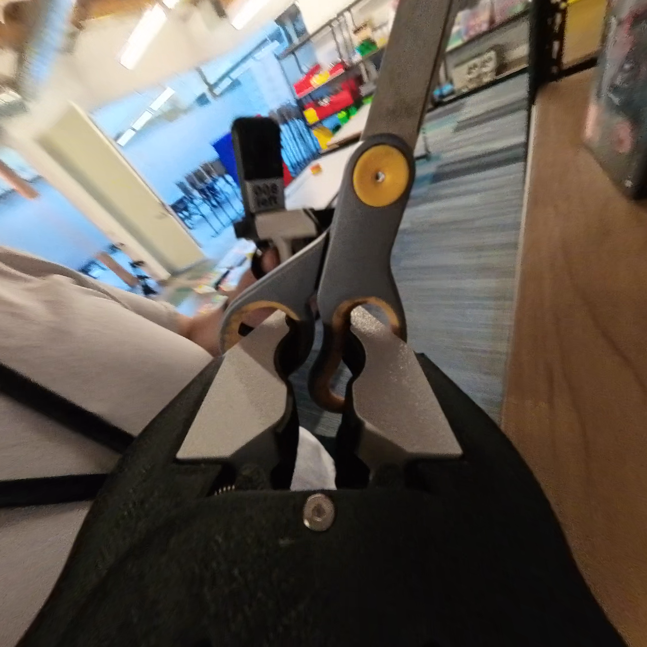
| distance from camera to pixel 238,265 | 1.78 m |
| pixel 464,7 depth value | 3.73 m |
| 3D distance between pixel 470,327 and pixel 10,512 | 1.75 m |
